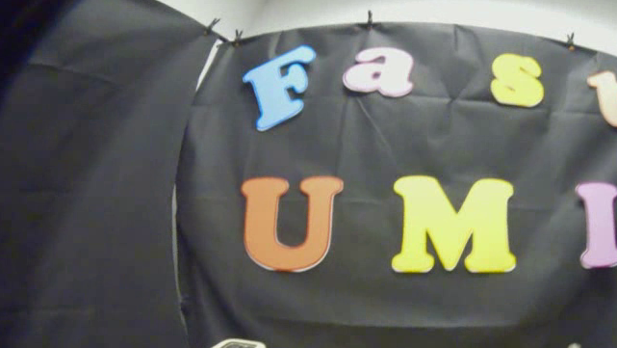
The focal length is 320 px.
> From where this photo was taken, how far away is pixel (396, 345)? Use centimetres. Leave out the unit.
67.0
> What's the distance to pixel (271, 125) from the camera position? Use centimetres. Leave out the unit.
104.8
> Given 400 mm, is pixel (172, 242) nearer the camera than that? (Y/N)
N
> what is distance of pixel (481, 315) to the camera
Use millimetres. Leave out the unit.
624
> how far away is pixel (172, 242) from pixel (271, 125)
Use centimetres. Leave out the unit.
52.9
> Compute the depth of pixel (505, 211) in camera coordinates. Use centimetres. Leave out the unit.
73.6
